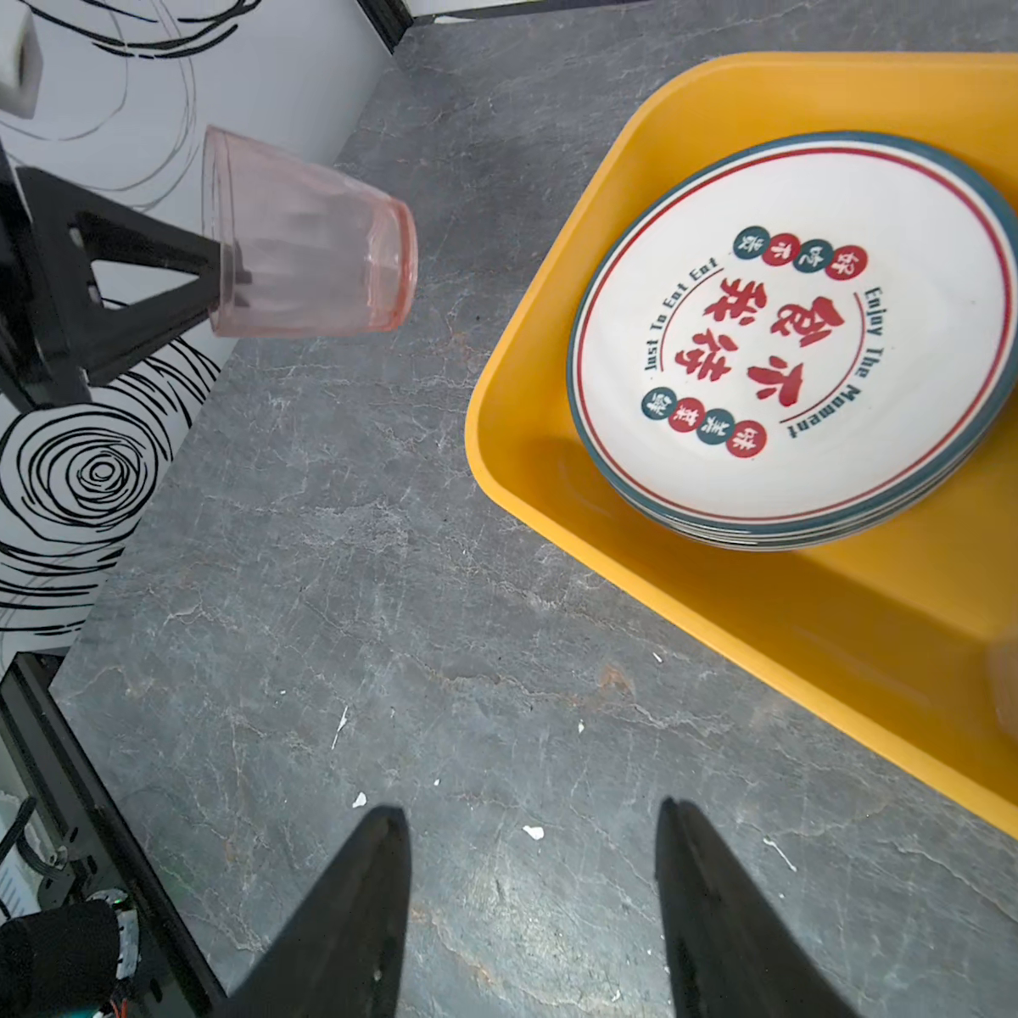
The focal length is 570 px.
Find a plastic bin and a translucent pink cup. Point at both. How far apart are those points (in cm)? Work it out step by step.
Plastic bin: at (866, 623), depth: about 25.0 cm
Translucent pink cup: at (318, 238), depth: about 24.6 cm
Difference across the image: about 28.6 cm
Depth difference = 25.0 - 24.6 = 0.4 cm
Total distance = sqrt(difference across the image^2 + depth difference^2) = sqrt(28.6^2 + 0.4^2) = 28.6 cm
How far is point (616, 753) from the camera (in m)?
0.286
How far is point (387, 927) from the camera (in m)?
0.082
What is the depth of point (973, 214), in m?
0.241
